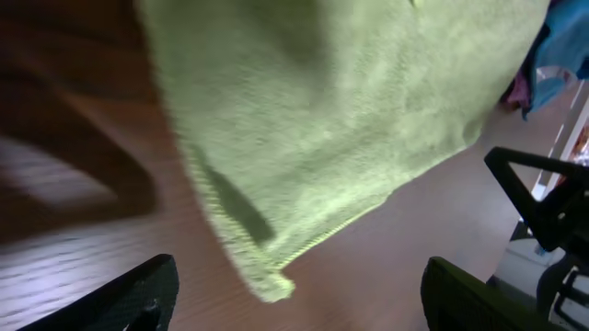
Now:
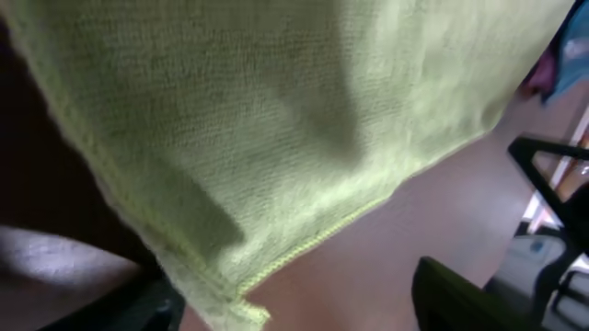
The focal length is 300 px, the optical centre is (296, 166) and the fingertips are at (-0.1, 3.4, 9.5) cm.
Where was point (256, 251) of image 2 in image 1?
[284, 244]
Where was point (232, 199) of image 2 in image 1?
[268, 208]
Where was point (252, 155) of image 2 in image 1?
[283, 177]
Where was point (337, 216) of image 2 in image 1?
[341, 219]
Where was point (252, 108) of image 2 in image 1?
[284, 147]
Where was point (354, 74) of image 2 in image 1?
[352, 116]
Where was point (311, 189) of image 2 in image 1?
[322, 200]
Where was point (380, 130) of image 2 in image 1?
[373, 154]
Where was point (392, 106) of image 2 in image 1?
[382, 135]
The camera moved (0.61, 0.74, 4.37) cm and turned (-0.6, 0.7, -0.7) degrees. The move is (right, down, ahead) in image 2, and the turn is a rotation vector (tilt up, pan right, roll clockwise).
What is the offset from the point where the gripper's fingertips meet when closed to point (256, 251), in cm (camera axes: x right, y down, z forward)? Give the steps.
Match in image 1: (284, 244)
Lens distortion: small
Corrected for the turn = (284, 244) rotated by (0.6, -0.7, 0.7) degrees = (279, 241)
Parallax in x = 279 − 256 = 23 px
Pixels from centre = 279 − 296 = -17 px
Depth = (focal length × move right − pixels from centre × move ahead) / parallax = (300 × 0.61 − (-17) × 4.37) / 23 = (183 − (-74.29)) / 23 = 257.29 / 23 = 11.2 cm
Right of the camera = (x − centre x) × depth / focal length = (256 − 296) × 11.2 / 300 = -1.5 cm
Down from the camera = (y − centre y) × depth / focal length = (251 − 166) × 11.2 / 300 = 3.2 cm
Offset = (right, down, depth) − fingertips = (-1.5, 3.2, 11.2) − (-0.1, 3.4, 9.5) = (-1.4, -0.2, 1.7) cm
Would closing now pinch that exact spot? no
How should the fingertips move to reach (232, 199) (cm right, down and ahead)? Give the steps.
Match in image 1: (268, 208)
Lens distortion: small
Corrected for the turn = (268, 208) rotated by (0.6, -0.7, 0.7) degrees = (264, 204)
Parallax in x = 264 − 232 = 32 px
Pixels from centre = 264 − 296 = -32 px
Depth = (focal length × move right − pixels from centre × move ahead) / parallax = (300 × 0.61 − (-32) × 4.37) / 32 = (183 − (-139.84)) / 32 = 322.84 / 32 = 10.1 cm
Right of the camera = (x − centre x) × depth / focal length = (232 − 296) × 10.1 / 300 = -2.2 cm
Down from the camera = (y − centre y) × depth / focal length = (199 − 166) × 10.1 / 300 = 1.1 cm
Offset = (right, down, depth) − fingertips = (-2.2, 1.1, 10.1) − (-0.1, 3.4, 9.5) = (-2.1, -2.3, 0.6) cm
Would closing now pinch that exact spot? maybe
